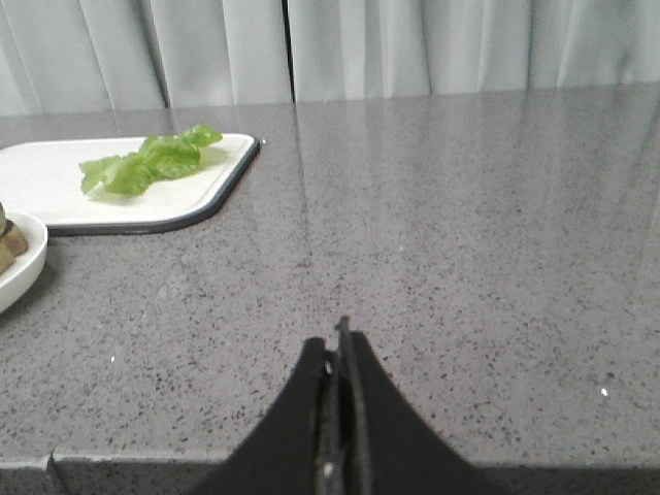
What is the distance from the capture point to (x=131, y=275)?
0.33 m

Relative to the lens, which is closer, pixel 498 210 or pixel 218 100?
pixel 498 210

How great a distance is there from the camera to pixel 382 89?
0.74m

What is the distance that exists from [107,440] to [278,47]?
631 millimetres

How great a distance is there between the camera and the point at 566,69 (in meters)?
0.70

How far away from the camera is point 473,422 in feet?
0.67

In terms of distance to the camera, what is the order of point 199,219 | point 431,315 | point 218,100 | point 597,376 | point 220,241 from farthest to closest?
point 218,100 → point 199,219 → point 220,241 → point 431,315 → point 597,376

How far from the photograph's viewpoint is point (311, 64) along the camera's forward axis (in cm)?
73.7

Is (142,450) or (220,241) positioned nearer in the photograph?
(142,450)

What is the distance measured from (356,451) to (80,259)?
0.33m

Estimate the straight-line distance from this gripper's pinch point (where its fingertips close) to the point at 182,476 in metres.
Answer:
0.12

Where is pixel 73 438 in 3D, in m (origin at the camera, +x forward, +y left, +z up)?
(0.209, 0.103, -0.083)

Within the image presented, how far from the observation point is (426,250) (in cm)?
32.9

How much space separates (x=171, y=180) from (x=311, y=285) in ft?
0.73

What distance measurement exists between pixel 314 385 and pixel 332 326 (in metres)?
0.17

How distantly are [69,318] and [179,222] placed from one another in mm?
115

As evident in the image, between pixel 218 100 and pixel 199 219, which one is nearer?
pixel 199 219

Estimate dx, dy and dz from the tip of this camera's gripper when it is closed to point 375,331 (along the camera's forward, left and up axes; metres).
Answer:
(0.141, -0.022, -0.017)

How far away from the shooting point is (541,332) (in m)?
0.25

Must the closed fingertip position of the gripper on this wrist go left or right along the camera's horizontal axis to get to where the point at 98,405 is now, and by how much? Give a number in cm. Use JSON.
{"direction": "left", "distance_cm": 10.3}

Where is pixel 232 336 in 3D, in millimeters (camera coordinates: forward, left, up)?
(262, 49, -52)

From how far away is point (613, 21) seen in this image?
0.68 meters

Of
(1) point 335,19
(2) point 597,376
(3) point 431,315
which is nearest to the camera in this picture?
(2) point 597,376

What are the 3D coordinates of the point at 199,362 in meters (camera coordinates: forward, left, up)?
(0.245, 0.061, -0.061)

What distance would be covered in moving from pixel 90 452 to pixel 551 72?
28.54 inches

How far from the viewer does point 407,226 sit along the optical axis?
36.2 centimetres

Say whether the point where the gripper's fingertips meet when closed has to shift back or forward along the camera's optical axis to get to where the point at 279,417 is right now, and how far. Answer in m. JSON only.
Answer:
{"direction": "back", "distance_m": 0.036}
